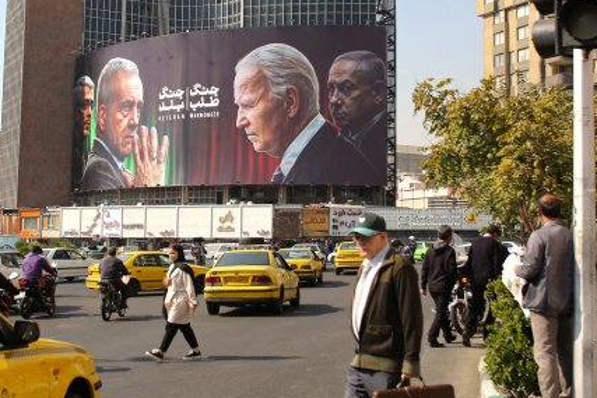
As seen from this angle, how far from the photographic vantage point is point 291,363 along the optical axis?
1047 cm

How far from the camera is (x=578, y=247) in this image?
20.2 ft

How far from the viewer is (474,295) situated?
1213 centimetres

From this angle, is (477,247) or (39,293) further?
(39,293)

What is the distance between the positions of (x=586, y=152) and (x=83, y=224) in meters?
59.9

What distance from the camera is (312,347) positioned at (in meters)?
12.2

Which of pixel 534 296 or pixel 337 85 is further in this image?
pixel 337 85

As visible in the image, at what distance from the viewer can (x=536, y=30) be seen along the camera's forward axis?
21.6 ft

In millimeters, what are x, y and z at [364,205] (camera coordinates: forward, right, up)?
(72519, 6189, -664)

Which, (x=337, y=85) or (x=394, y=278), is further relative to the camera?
(x=337, y=85)

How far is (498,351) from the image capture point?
23.1 feet

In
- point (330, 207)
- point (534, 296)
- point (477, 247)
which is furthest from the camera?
point (330, 207)

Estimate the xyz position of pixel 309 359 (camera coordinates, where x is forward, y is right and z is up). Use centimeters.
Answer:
(1085, 16, -229)

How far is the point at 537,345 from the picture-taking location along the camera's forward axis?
6355 mm

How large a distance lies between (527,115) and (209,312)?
8.65 meters

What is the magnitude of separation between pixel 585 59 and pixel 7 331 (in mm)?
4874

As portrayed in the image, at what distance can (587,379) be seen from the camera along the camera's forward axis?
6.00 metres

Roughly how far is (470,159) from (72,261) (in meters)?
19.9

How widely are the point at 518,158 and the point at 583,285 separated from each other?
10504 millimetres

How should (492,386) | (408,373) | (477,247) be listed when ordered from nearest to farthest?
1. (408,373)
2. (492,386)
3. (477,247)

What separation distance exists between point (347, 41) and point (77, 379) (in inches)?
3009

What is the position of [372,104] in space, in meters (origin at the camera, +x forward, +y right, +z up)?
(79.47, 7.64, 9.85)

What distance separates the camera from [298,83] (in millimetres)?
79571
